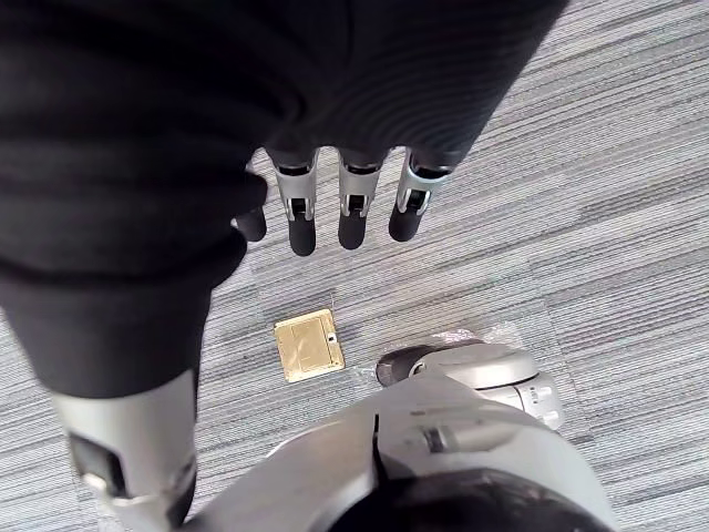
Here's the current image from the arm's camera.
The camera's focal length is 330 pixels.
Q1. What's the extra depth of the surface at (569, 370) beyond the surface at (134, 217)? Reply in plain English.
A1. Close to 0.487m.

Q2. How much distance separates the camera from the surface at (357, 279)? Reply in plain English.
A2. It's roughly 0.579m from the lens.

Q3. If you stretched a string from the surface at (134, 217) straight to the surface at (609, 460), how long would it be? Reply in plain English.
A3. Around 0.702m, point to point.

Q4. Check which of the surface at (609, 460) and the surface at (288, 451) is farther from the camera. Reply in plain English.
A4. That would be the surface at (609, 460).

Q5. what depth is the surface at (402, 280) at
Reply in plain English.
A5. I'd estimate 0.568m.

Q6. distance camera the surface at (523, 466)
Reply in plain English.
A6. I'd say 0.113m.

